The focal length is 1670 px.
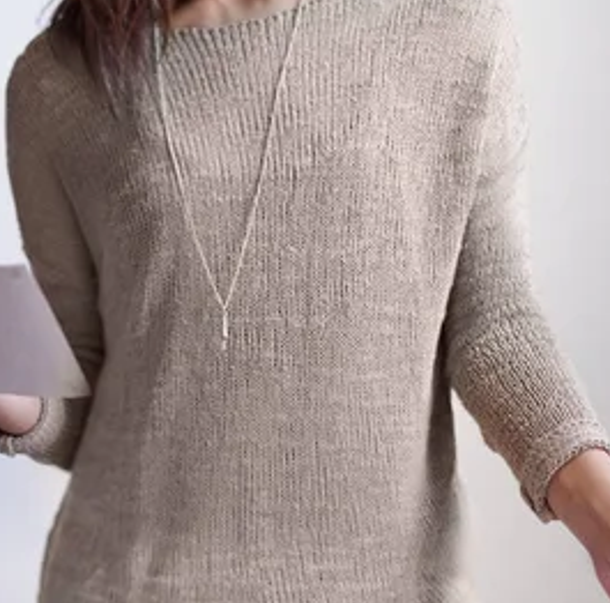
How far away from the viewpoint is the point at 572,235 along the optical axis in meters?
2.03

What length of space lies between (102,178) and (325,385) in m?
0.25

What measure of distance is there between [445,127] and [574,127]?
84cm

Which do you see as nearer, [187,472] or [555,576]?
[187,472]

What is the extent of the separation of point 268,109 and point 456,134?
0.14 meters

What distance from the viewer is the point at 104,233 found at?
126cm

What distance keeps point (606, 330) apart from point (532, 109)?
0.93 ft

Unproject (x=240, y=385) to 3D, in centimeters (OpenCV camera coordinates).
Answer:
(-5, 6, 118)

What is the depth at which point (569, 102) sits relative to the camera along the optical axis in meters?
2.05

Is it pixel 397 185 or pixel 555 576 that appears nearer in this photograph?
pixel 397 185

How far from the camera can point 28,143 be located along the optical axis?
4.36 ft

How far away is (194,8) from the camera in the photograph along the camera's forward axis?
4.29 feet

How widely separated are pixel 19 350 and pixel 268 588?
25cm

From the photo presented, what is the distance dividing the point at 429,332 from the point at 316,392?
10 centimetres

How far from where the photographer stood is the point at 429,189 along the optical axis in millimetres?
1228

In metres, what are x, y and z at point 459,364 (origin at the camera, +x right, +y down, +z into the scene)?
(0.11, 0.05, 1.22)

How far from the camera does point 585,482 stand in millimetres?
1115

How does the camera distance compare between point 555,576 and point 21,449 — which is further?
point 555,576

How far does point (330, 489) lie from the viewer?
1.17 metres

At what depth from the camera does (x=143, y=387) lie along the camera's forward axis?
3.95 ft

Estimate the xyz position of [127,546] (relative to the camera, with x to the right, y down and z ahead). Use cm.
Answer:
(-13, 17, 118)
